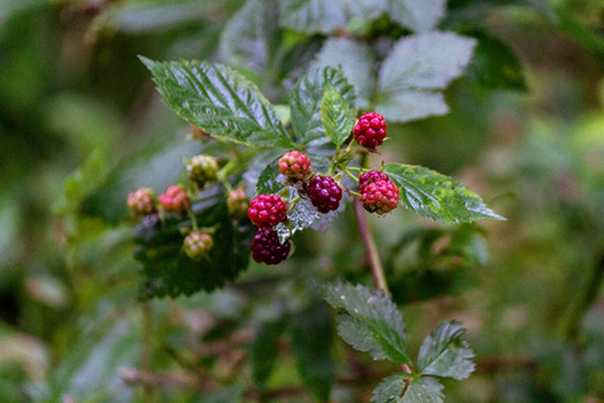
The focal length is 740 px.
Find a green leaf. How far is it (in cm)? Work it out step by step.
Location: (219, 102)
Edge pixels: (141, 59), (293, 145)
Apparent size = sqrt((293 - 141)^2 + (145 - 59)^2) = 175 px
Real size ≈ 6.0 cm
Depth = focal length * real size / apparent size = 740 * 6.0 / 175 = 25.4 cm
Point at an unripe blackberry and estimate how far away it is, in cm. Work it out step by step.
Location: (269, 247)
Edge pixels: (254, 238), (286, 258)
Apparent size = sqrt((286 - 254)^2 + (258 - 238)^2) = 38 px
Real size ≈ 1.3 cm
Depth = focal length * real size / apparent size = 740 * 1.3 / 38 = 25.3 cm
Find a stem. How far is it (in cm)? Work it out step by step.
Location: (371, 249)
Edge pixels: (355, 199), (384, 292)
Apparent size = sqrt((384 - 355)^2 + (292 - 199)^2) = 97 px
Real size ≈ 3.9 cm
Depth = focal length * real size / apparent size = 740 * 3.9 / 97 = 29.8 cm
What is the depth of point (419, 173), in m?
0.249
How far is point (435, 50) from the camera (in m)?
0.310
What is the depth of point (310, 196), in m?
0.238
